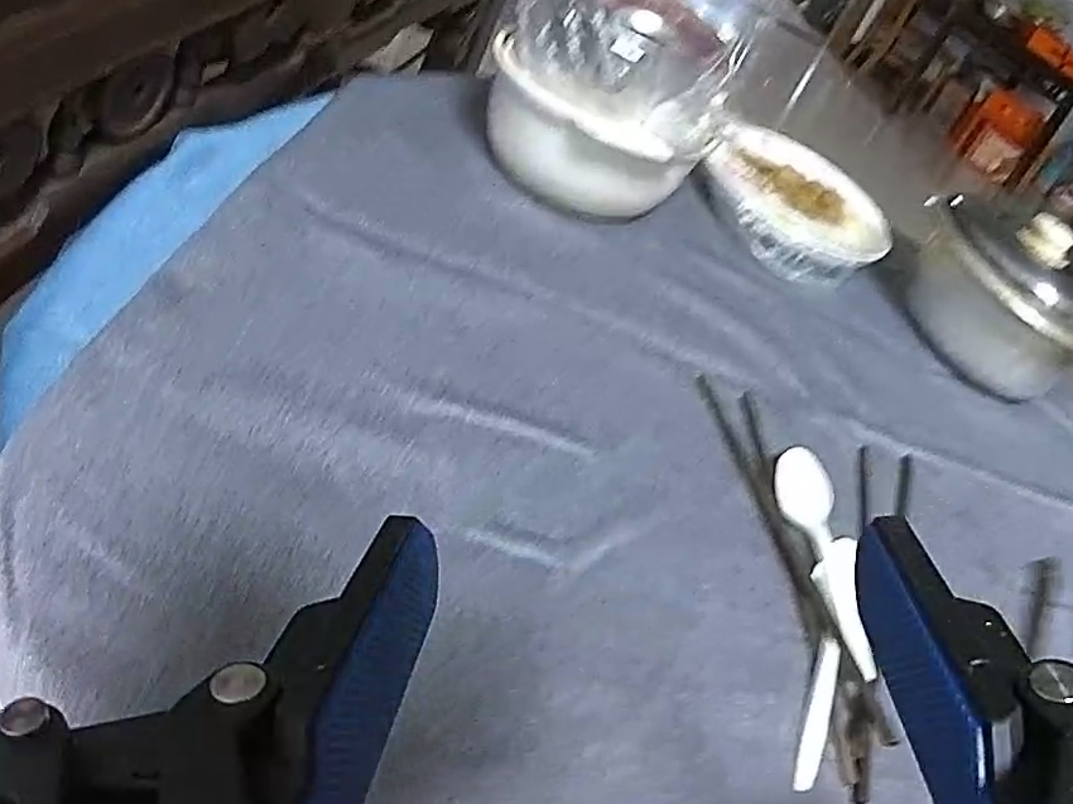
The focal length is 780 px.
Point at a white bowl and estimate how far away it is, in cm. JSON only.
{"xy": [582, 160], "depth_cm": 51.6}
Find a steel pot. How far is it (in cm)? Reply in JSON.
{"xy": [1004, 303], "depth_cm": 58.3}
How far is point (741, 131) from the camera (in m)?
0.754
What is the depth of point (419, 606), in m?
0.105
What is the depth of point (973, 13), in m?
3.695
